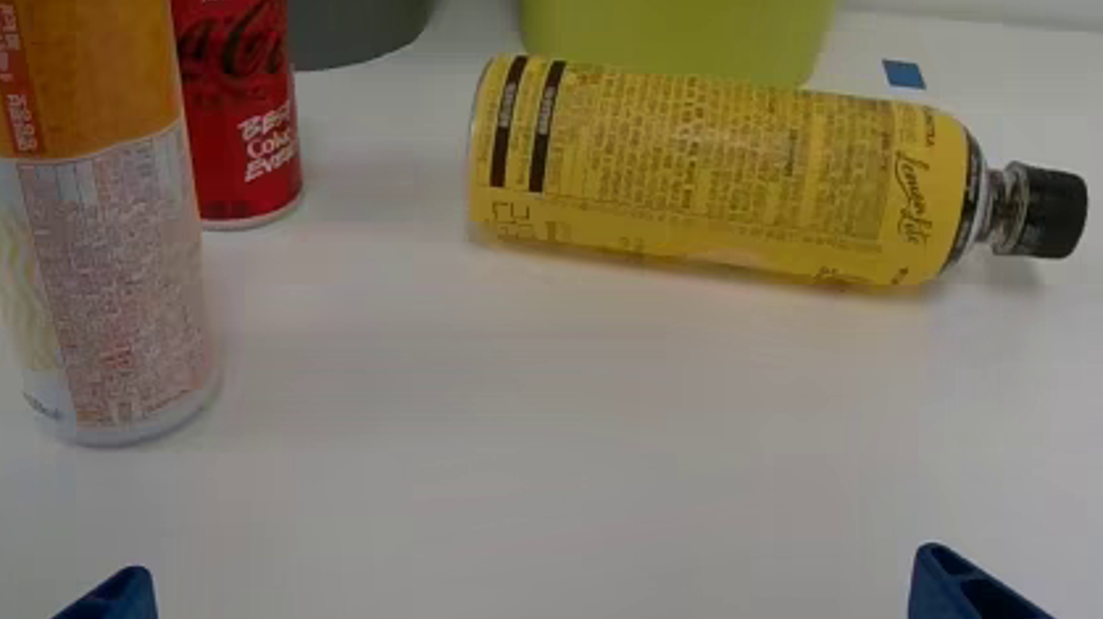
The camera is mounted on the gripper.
Operator: Jaw opening for the yellow-label bottle?
Robot: Around 62 mm
Operator: Work out how far the red can at <235, 61> is from the camera's viewpoint.
Robot: Around 343 mm
Operator: Actual length of the yellow-label bottle, please.
Robot: Around 205 mm
Operator: Given the yellow-label bottle and the orange can at <72, 161>, return the one farther from the camera.
Robot: The yellow-label bottle
